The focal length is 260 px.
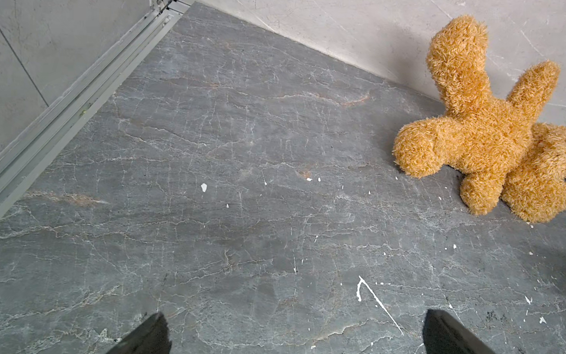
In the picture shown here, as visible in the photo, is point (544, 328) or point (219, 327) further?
point (544, 328)

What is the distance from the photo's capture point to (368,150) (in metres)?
0.388

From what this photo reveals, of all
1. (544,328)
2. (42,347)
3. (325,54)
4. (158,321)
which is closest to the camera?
(158,321)

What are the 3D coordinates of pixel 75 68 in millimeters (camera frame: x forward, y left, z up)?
(391, 288, 142)

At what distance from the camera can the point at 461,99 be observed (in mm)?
361

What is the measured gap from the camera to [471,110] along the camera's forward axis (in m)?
0.361

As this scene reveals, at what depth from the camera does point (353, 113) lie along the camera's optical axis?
0.424 metres

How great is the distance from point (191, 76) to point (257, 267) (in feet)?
0.891

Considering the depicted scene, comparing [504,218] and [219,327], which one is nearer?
[219,327]

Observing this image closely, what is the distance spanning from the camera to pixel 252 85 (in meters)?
0.406

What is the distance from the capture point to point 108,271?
24.2 cm

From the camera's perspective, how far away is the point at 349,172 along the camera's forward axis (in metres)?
0.359

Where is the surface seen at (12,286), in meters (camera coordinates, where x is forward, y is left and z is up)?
(0.224, 0.216, -0.083)

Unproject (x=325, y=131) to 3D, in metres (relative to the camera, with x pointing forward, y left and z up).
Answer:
(0.388, -0.064, 0.063)

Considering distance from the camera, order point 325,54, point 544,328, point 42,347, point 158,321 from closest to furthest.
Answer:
point 158,321, point 42,347, point 544,328, point 325,54

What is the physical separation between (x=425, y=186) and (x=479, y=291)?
141 millimetres

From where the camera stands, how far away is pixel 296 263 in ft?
0.914

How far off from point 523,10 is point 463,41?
7.11 inches

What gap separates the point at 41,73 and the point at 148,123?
0.472 ft

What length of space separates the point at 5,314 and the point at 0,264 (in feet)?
0.131

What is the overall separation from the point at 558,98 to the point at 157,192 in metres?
0.702

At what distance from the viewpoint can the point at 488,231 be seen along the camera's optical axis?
357 mm

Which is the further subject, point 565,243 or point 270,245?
point 565,243
